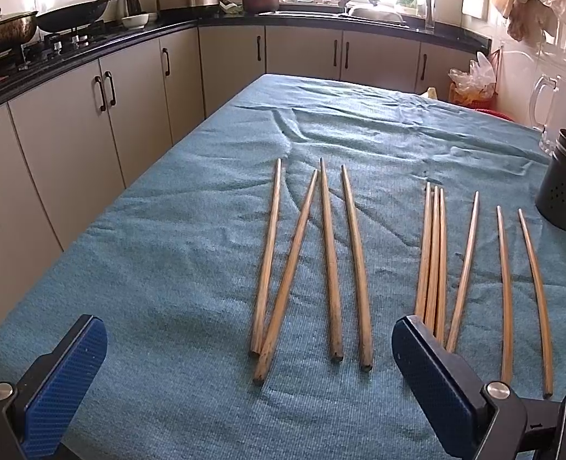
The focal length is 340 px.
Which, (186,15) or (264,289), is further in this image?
(186,15)

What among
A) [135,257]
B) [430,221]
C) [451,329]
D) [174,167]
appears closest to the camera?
[451,329]

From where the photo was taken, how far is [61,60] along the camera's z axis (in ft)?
2.48

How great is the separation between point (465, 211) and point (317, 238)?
0.566 feet

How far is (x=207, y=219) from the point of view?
11.27 inches

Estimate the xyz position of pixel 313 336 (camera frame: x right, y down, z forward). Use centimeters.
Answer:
(2.0, 6.6, 20.3)

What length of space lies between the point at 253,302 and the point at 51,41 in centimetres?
128.0

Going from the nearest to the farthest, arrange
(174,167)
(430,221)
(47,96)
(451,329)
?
(451,329) < (430,221) < (174,167) < (47,96)

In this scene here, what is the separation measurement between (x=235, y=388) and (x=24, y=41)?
119.8cm

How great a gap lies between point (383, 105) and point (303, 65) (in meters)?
1.08

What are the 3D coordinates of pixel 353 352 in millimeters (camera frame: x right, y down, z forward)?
(44, 75, 195)

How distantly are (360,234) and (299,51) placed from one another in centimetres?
143.2

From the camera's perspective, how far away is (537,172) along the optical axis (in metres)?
0.41

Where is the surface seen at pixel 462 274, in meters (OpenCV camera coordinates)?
(0.147, 0.037, 0.247)

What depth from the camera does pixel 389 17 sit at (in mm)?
1382

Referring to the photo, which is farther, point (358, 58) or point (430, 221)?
point (358, 58)

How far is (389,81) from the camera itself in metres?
1.43

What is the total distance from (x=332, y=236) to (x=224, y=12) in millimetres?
1899

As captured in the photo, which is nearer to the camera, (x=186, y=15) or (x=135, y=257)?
(x=135, y=257)

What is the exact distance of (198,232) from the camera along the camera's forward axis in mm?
272

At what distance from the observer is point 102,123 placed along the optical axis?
3.264 feet

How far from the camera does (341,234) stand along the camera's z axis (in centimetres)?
28.1

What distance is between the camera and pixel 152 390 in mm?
164
